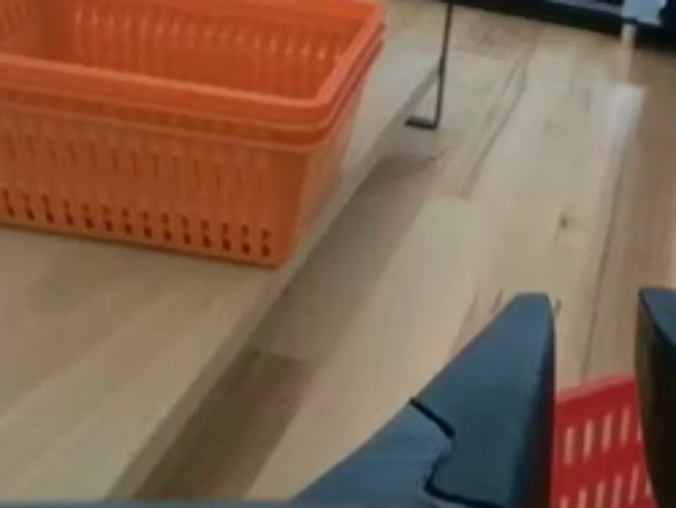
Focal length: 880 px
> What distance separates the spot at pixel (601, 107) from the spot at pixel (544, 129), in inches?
2.6 in
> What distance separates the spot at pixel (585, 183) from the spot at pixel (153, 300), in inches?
11.2 in
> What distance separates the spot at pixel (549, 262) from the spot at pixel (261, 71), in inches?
6.8 in
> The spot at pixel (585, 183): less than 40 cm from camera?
no
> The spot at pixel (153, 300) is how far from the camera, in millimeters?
325 mm
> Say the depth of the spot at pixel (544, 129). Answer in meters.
0.569 m
